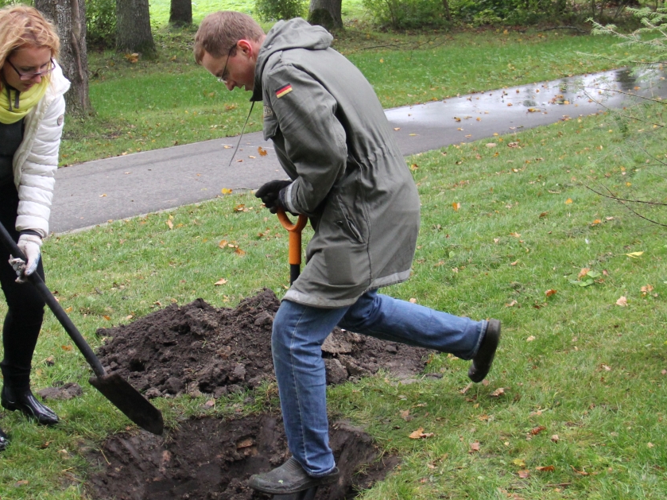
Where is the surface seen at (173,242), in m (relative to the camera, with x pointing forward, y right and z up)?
(7.70, -1.29, 0.07)

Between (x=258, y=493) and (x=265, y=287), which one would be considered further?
(x=265, y=287)

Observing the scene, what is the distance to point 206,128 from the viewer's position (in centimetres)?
1307

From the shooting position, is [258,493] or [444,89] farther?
[444,89]

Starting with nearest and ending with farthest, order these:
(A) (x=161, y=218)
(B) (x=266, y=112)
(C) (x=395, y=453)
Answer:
(B) (x=266, y=112) < (C) (x=395, y=453) < (A) (x=161, y=218)

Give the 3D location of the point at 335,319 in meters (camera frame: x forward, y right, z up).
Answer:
(3.89, 0.01, -0.28)

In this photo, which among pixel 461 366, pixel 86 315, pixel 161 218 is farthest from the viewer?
pixel 161 218

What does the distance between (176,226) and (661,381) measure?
4.72 metres

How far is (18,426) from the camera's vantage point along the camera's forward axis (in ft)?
15.1

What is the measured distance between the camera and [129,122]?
44.0 ft

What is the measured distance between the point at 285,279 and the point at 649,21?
3.08 m

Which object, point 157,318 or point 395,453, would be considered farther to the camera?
point 157,318

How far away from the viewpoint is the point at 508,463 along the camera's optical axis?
404cm

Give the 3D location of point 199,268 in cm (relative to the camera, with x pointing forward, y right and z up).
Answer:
(693, -97, -13)

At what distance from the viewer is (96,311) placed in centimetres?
612

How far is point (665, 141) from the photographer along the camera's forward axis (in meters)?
4.47

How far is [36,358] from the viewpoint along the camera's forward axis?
18.1ft

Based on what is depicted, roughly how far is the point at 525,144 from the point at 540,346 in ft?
19.5

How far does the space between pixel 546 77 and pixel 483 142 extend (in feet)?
20.0

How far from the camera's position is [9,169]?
14.0ft

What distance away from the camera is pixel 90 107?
1318cm

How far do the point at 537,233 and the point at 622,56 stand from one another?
252 centimetres

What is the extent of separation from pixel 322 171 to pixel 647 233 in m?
4.05
